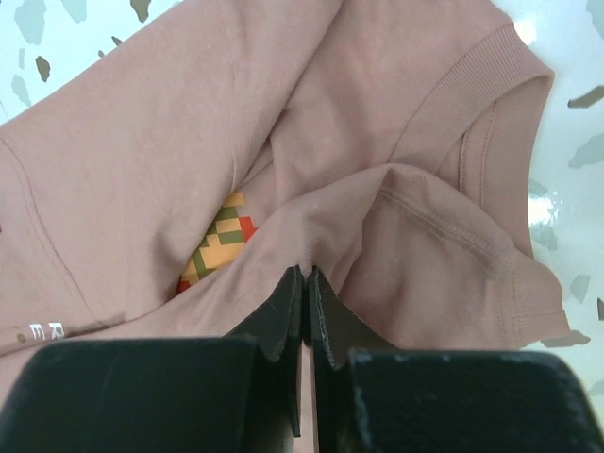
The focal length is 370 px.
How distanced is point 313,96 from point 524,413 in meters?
0.150

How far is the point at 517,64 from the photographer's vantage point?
142 millimetres

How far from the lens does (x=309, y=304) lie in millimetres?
106

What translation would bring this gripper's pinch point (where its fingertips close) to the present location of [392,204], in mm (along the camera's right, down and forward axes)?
(39, -31, 20)

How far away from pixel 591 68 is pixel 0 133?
303 millimetres

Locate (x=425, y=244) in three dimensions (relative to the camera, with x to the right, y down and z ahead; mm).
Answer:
(54, 6, 173)

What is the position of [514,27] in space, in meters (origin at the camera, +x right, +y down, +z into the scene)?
(0.079, -0.079, 0.142)

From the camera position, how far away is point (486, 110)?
0.503ft

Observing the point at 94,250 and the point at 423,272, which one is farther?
the point at 94,250

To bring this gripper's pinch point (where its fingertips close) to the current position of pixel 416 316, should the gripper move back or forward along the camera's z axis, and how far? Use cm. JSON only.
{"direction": "forward", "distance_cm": 2.9}

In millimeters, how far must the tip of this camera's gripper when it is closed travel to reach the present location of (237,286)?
53

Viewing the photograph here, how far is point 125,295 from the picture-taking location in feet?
0.724

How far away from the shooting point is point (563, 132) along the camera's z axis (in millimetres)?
153

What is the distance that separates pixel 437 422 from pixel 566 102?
16.7cm

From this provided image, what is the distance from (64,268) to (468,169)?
0.778 feet

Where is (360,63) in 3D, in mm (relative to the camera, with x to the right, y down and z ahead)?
(22, -73, 159)

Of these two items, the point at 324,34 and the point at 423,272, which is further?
the point at 423,272

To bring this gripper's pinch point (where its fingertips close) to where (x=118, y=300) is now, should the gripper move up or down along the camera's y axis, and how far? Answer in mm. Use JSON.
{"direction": "down", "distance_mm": 23}

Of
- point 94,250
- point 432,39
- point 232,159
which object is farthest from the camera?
point 94,250

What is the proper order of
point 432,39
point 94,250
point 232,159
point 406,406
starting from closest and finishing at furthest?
point 406,406 < point 432,39 < point 232,159 < point 94,250

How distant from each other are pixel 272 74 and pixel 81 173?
134mm

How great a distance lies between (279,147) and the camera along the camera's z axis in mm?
169

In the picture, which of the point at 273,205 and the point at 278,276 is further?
the point at 273,205

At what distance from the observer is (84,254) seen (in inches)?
8.74

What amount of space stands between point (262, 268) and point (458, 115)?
11.1cm

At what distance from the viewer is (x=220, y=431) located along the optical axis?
29 mm

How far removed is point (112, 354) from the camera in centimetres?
3.3
